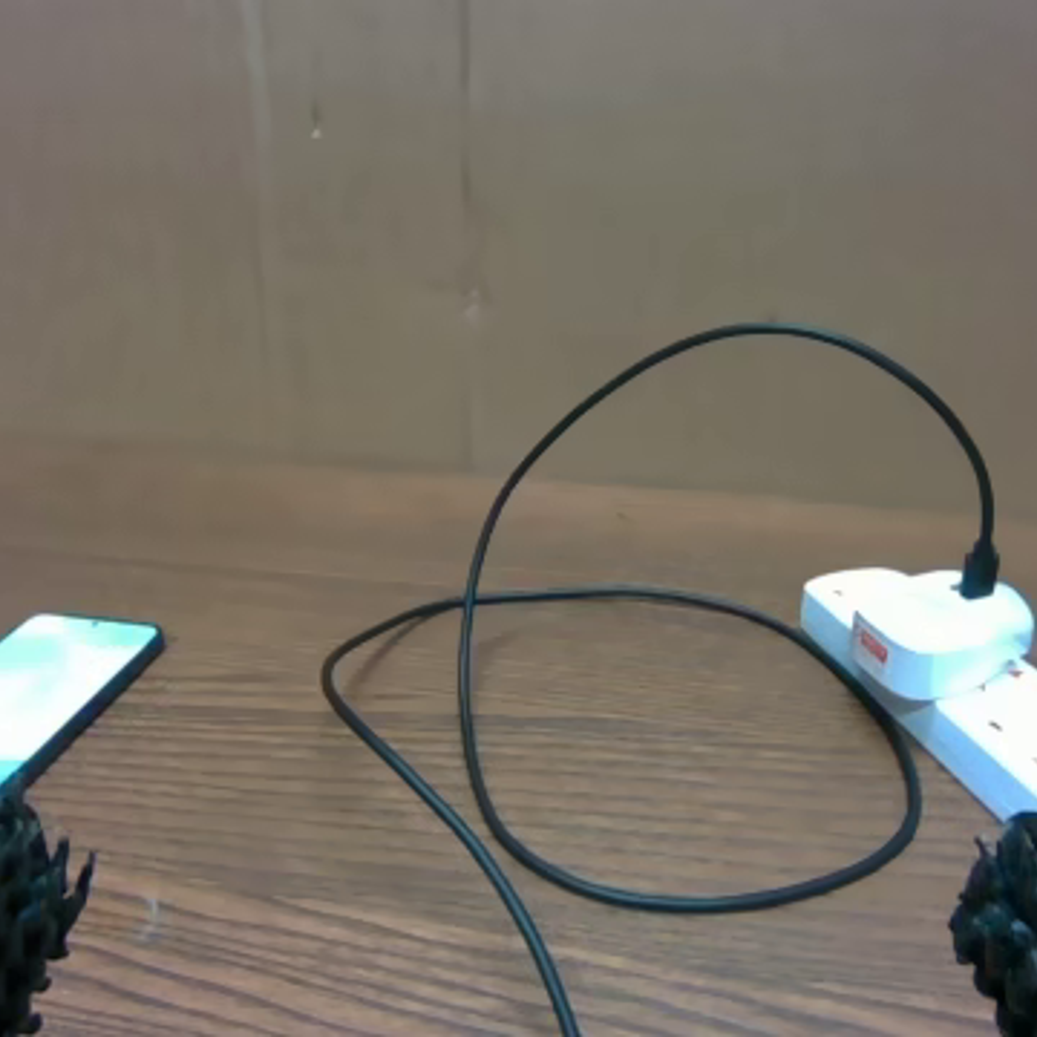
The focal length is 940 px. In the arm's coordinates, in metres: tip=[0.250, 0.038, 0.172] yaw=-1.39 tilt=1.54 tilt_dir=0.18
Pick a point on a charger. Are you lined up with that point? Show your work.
Charger: pixel (926, 635)
Going straight down, the gripper lands: below the picture
Error right in the picture ≈ 0.155 m
Error up in the picture ≈ 0.245 m
Picture right, in the arm's axes = (cos(yaw), sin(yaw)) = (cos(-1.39), sin(-1.39)) = (0.180, -0.984)
Picture up, in the arm's axes = (-sin(yaw), cos(yaw)) = (0.984, 0.180)
Move = error right · picture right + error up · picture up = 0.155 · (0.180, -0.984) + 0.245 · (0.984, 0.180) = (0.269, -0.108) m
Target = tip + move = (0.250, 0.038) + (0.269, -0.108) = (0.519, -0.070) m
Distance to move = √(0.269² + (-0.108)²) = 0.290 m
Lined up (within 0.02 m)? 0.290 ≥ 0.02, so no
